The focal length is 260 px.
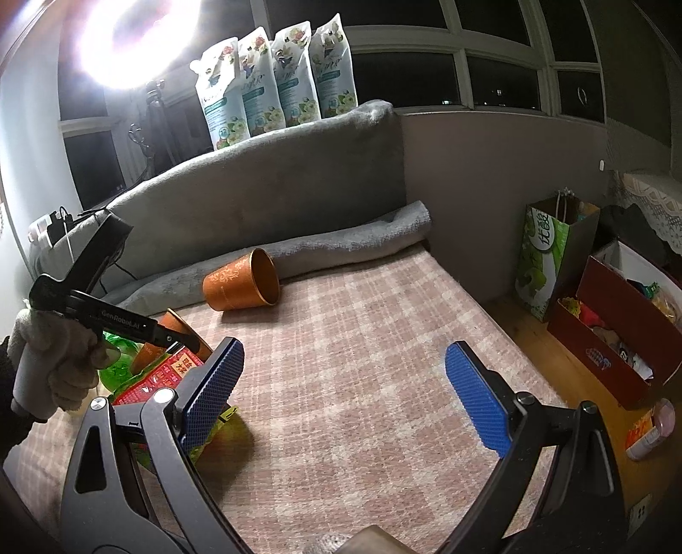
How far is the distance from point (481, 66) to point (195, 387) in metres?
1.539

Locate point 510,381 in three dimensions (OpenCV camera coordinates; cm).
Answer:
(13.1, 8.7, 16.0)

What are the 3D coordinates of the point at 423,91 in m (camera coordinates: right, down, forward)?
(0.377, -0.828, 0.975)

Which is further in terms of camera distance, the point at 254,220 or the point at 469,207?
the point at 469,207

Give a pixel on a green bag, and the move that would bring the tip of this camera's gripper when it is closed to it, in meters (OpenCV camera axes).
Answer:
(550, 252), offset (0.409, -0.071, 0.267)

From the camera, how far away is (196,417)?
67mm

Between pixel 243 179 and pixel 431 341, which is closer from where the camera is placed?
pixel 431 341

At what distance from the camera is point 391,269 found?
0.330 meters

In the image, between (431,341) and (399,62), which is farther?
(399,62)

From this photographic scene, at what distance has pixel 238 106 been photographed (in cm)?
36.2

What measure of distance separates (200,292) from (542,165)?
2.214 feet

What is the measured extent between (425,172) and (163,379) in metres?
0.410

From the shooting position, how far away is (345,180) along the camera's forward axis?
356 mm

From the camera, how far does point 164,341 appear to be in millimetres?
183

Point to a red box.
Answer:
(622, 331)

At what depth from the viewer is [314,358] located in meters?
0.238

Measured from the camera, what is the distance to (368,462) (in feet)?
0.469

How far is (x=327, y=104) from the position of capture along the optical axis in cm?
40.5

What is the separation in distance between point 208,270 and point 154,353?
166 mm
